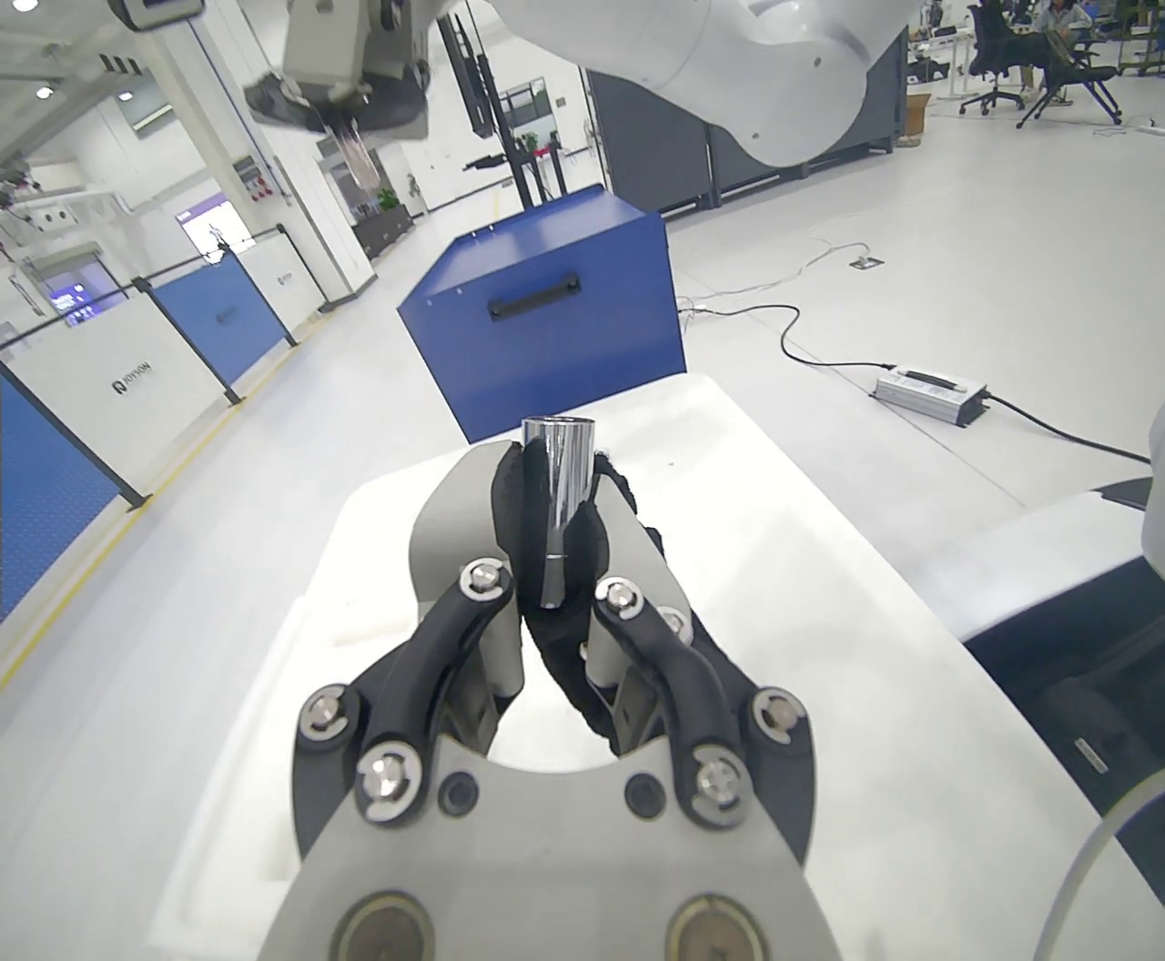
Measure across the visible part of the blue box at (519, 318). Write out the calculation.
Real span ≈ 39.8 cm
Endpoints: (421, 352), (670, 268)
Span in the image = √((670 - 421)² + (352 - 268)²) = 263 px
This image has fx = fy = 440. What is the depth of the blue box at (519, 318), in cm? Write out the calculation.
Depth = focal length × real span / span in the image = 440 × 39.8 / 263 = 66.6 cm
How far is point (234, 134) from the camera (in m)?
4.253
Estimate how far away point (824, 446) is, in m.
1.309
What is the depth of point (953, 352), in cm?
142.7
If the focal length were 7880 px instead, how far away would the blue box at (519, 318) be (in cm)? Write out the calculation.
Depth = focal length × real span / span in the image = 7880 × 39.8 / 263 = 1192.5 cm
